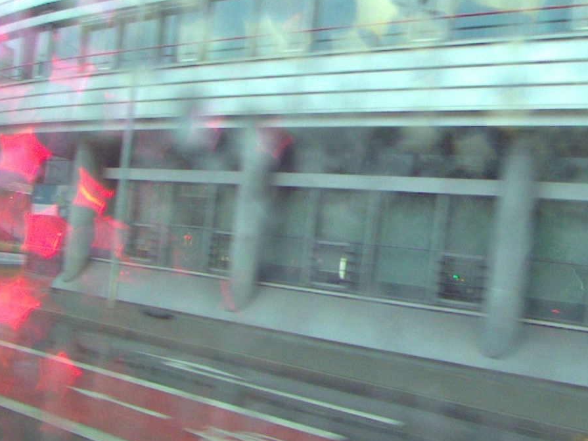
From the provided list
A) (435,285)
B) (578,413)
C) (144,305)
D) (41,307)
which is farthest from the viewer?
(144,305)

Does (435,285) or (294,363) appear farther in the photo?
(435,285)

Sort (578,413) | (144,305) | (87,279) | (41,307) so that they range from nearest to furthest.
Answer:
(578,413) < (41,307) < (144,305) < (87,279)

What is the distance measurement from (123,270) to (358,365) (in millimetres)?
8569

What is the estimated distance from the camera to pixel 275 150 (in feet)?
50.6

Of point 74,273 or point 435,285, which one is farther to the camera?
point 74,273

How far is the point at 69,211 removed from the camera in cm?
2165

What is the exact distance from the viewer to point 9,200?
22.7 m

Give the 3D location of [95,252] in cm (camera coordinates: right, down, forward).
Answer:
(-568, 90, 1886)

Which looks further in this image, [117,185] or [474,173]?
[117,185]

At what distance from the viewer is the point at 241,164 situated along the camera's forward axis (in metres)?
16.0

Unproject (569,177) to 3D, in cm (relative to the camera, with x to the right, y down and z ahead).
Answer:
(505, -74, 1182)

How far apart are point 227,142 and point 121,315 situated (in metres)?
4.82

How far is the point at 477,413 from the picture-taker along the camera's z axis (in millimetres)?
8644

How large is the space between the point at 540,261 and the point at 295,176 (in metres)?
5.64

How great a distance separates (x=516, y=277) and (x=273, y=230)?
617 cm

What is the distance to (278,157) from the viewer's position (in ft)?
50.7

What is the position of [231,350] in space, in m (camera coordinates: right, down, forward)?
(-1.11, 2.23, 11.42)

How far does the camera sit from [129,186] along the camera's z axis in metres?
18.1

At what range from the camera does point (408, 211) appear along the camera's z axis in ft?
44.9

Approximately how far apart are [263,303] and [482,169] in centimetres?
544

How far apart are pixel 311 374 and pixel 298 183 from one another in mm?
5540

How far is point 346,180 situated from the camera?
46.1 ft
